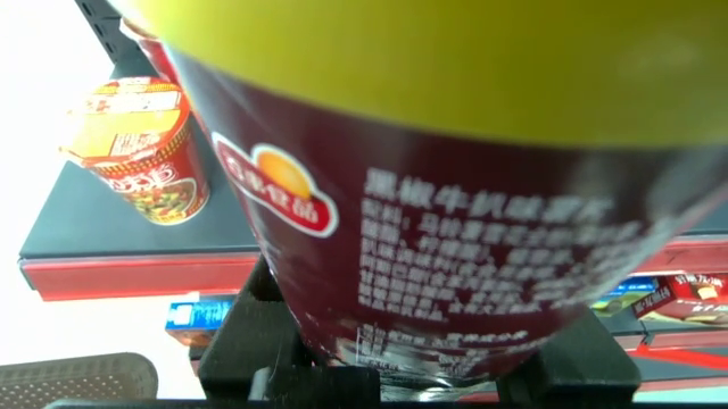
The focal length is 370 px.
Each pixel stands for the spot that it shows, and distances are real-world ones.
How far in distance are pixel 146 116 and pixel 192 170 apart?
5.3 centimetres

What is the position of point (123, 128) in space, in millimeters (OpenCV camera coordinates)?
(-166, -56, 262)

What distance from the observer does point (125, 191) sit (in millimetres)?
279

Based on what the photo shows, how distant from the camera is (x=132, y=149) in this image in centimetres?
25.4

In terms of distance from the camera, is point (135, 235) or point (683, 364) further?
point (683, 364)

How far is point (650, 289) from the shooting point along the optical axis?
0.59 meters

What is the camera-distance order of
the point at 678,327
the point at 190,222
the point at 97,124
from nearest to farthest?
1. the point at 97,124
2. the point at 190,222
3. the point at 678,327

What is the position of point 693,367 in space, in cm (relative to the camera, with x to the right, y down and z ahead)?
(65.0, 31.0, 75.0)

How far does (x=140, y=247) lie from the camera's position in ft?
1.06

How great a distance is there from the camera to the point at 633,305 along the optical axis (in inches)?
26.30

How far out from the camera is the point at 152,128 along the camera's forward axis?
26.5 cm

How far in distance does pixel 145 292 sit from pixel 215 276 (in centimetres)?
6.6

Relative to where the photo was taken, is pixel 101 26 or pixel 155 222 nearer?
pixel 155 222

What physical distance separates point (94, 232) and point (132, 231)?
1.20 inches

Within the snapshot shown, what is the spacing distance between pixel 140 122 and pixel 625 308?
774mm

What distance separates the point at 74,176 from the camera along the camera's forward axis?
1.170ft

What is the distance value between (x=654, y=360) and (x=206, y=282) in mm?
832

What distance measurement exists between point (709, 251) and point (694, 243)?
0.02m

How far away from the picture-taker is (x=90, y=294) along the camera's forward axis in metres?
0.33

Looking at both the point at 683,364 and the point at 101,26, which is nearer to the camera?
the point at 101,26

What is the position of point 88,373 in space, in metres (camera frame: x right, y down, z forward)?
(-0.232, 0.138, 0.320)

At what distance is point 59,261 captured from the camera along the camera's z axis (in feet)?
1.03

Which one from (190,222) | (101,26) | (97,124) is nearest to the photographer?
(97,124)
